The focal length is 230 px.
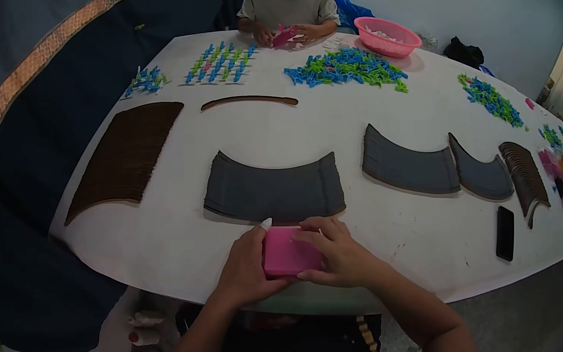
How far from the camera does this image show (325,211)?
18.80 inches

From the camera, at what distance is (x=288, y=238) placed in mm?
401

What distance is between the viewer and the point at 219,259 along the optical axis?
1.415 feet

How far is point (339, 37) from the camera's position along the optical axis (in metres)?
0.956

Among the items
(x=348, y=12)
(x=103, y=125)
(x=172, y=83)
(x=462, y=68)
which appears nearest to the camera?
(x=103, y=125)

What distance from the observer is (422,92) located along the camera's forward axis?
0.742 meters

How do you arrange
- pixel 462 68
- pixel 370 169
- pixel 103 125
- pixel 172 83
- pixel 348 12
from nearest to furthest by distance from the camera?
pixel 370 169, pixel 103 125, pixel 172 83, pixel 462 68, pixel 348 12

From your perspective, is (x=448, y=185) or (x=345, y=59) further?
(x=345, y=59)

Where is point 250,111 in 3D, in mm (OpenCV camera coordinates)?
(-89, -187, 651)

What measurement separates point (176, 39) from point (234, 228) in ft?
3.571

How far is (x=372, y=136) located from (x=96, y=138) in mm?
885

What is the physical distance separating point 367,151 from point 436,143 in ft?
0.822

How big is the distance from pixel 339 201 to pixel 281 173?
0.471 feet

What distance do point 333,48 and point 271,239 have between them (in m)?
0.864

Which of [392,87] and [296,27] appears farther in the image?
[296,27]

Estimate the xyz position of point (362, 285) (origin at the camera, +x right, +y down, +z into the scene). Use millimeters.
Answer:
(138, 185, 345)

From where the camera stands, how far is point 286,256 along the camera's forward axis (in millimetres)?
384

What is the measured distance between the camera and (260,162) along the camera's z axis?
0.541m

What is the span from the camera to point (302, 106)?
0.661 meters

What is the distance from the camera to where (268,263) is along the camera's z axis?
37.8cm

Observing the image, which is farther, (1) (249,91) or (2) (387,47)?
(2) (387,47)

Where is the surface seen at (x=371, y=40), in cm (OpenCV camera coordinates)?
(41.2, -61.8, 86.8)

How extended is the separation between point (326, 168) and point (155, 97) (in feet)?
2.094
